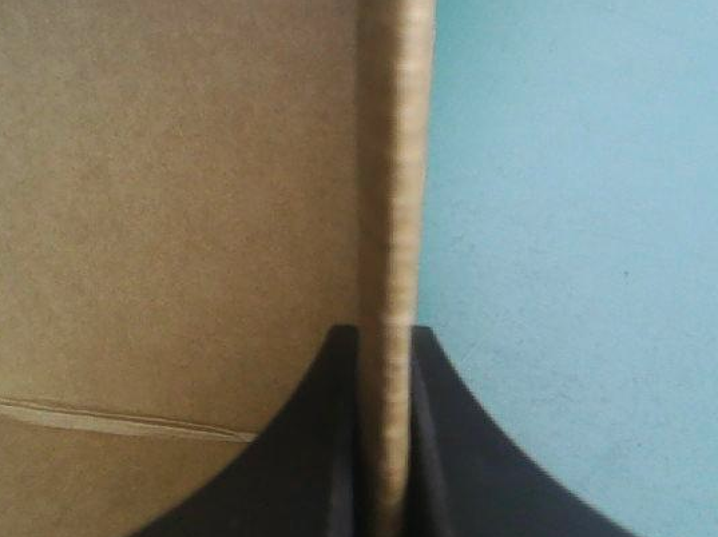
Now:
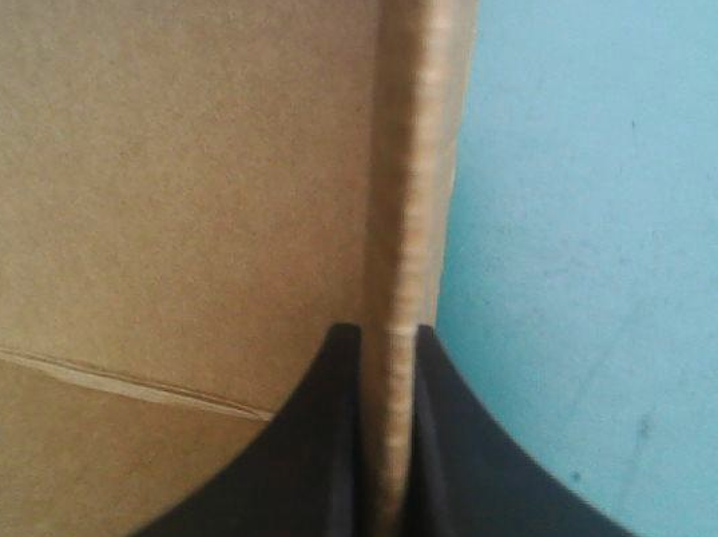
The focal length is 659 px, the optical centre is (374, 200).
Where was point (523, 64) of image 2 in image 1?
[526, 213]
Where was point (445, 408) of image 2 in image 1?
on the gripper
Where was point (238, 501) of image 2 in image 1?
on the gripper
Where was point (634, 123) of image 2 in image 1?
[617, 281]
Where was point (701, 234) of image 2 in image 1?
[666, 390]
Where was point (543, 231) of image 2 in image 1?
[527, 365]
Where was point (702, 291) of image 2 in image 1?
[663, 443]
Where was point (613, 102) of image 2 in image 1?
[600, 259]
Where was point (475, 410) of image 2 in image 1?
on the gripper
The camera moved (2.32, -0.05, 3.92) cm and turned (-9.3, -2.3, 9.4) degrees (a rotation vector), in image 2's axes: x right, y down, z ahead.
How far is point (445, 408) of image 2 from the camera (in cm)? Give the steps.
In image 1: it moves with the camera, so can't triangulate
Depth ≈ 8.9 cm
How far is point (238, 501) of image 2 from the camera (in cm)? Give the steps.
In image 1: it moves with the camera, so can't triangulate
Depth ≈ 6.7 cm
